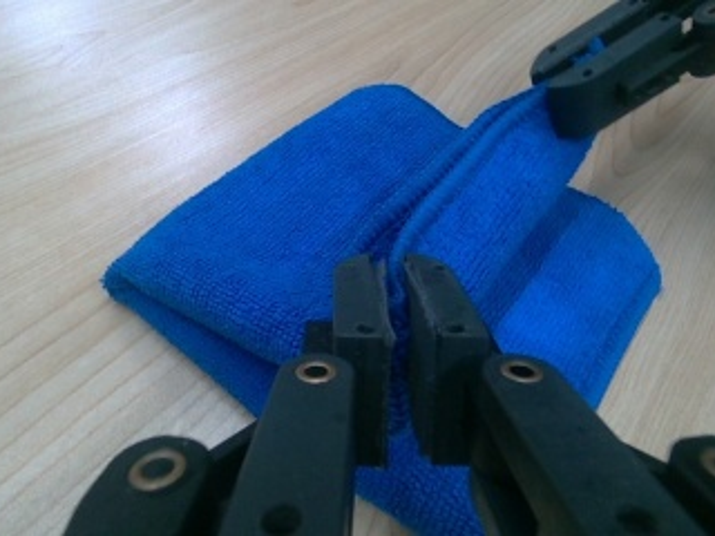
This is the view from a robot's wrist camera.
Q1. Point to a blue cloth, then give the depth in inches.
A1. 289,224, 6.7in

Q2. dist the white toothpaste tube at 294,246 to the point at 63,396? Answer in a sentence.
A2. There isn't a white toothpaste tube in this view.

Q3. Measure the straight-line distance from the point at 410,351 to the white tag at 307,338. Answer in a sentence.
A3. I can't see the white tag here.

